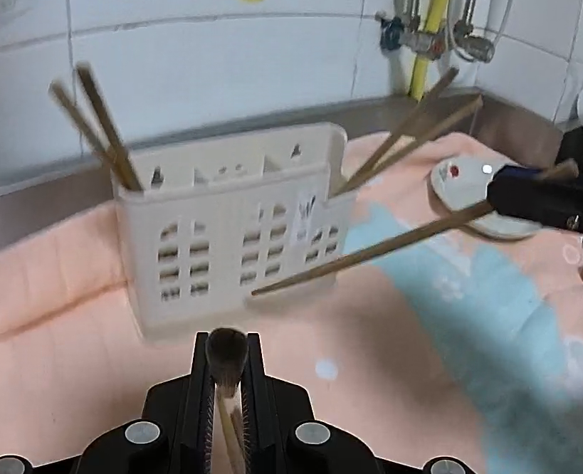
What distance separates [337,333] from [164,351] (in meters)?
0.146

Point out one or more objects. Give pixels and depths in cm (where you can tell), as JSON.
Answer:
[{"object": "white slotted utensil caddy", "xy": [235, 232], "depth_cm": 30.5}, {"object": "peach towel", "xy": [54, 346], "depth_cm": 31.1}, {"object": "chopstick", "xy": [228, 349]}]

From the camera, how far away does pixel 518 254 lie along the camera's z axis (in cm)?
49.5

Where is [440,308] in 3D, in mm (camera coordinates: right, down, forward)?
(149, 69, 412)

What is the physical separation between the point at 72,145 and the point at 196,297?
0.561 ft

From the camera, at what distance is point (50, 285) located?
320 mm

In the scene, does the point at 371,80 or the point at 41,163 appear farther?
the point at 371,80

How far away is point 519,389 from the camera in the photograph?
1.097ft

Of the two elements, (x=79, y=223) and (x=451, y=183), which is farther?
(x=451, y=183)

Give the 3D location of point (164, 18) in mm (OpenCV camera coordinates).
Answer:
(-104, -187, 331)

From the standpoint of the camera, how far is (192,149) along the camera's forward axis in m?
0.320

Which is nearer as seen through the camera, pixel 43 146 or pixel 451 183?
pixel 43 146

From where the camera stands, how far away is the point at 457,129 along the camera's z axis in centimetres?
67.5

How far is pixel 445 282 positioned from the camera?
445mm

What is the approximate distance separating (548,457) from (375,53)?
47.8 cm

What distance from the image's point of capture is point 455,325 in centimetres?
39.5

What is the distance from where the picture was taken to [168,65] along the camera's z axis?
358 millimetres

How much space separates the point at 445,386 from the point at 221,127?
31.8cm
